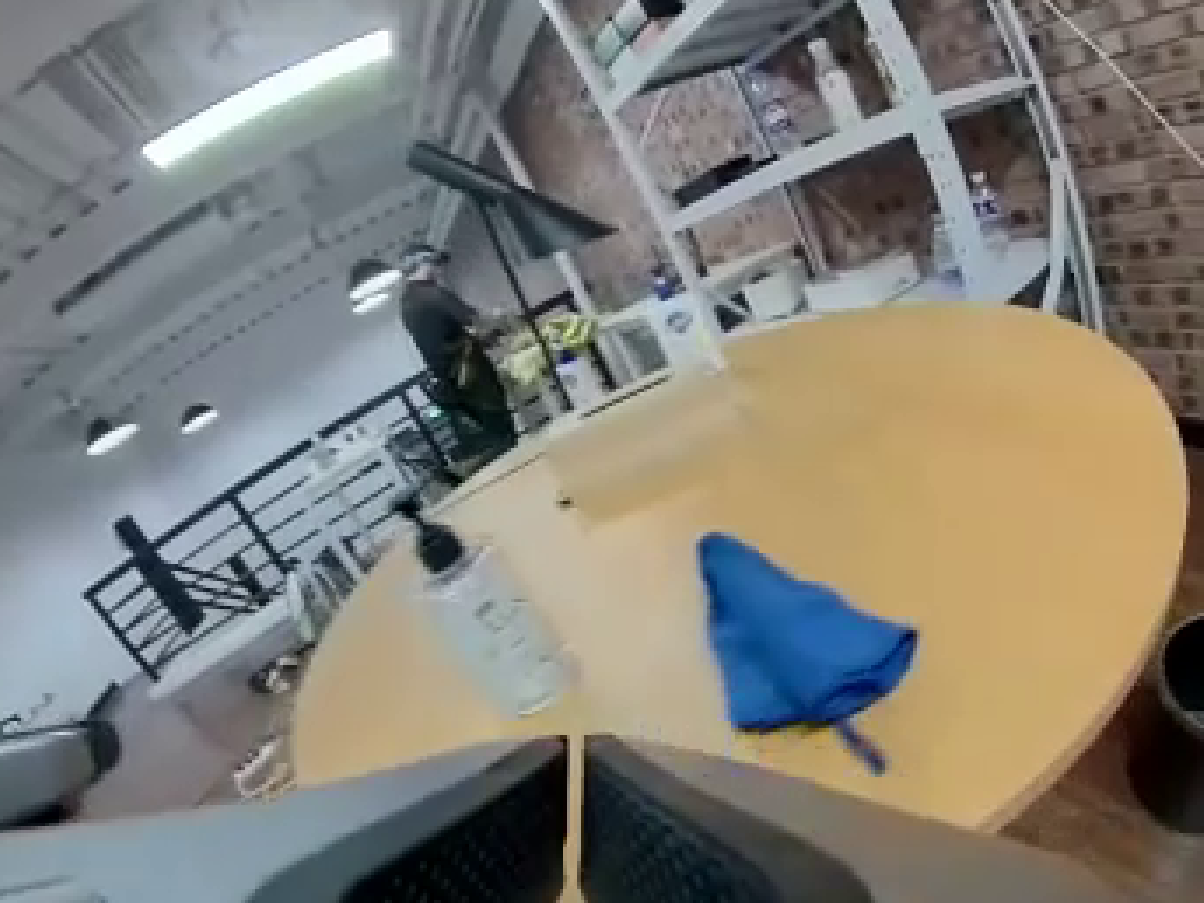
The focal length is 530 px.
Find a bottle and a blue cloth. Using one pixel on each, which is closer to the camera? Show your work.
Bottle: pixel (502, 642), depth ≈ 32.3 cm
Blue cloth: pixel (806, 656), depth ≈ 24.2 cm
Depths: 24.2 < 32.3
Closer to the camera: blue cloth
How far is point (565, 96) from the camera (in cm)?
248.2
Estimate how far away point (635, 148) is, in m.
1.437
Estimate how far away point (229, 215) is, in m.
3.086
